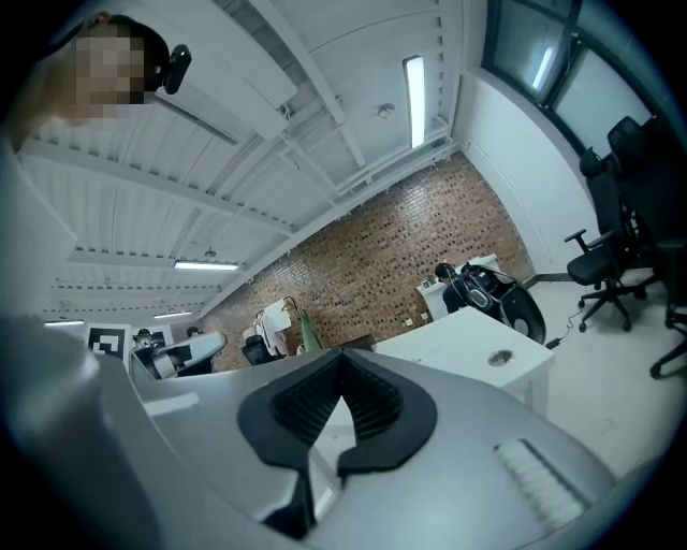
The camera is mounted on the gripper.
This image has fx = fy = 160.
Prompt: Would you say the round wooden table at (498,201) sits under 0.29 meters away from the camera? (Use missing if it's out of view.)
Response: missing

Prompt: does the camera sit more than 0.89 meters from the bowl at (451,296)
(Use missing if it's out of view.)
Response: missing

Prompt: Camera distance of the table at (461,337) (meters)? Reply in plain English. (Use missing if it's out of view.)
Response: 0.46 meters or so.

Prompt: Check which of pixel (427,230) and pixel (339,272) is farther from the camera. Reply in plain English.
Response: Pixel (339,272).

